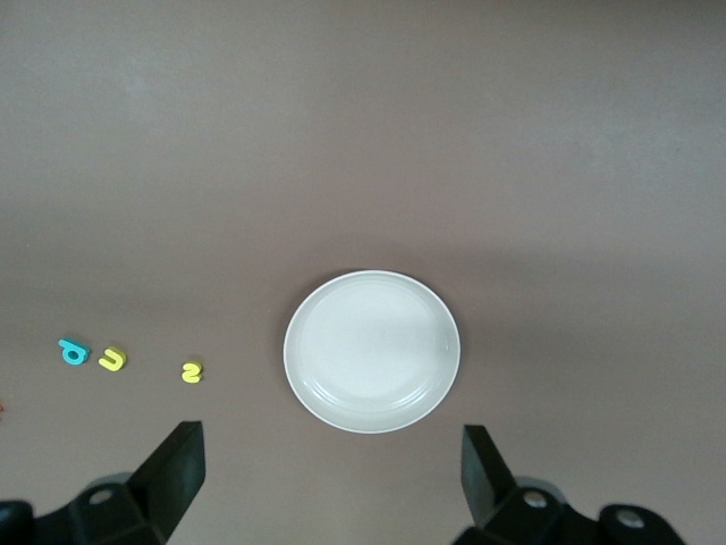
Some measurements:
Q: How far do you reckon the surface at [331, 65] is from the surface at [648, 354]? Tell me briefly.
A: Measured point to point, the surface at [331, 65] and the surface at [648, 354] are 50 cm apart.
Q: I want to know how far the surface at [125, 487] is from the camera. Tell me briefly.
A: The depth of the surface at [125, 487] is 11 cm.
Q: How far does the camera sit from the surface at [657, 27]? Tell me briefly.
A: The range from the camera to the surface at [657, 27] is 44 cm.
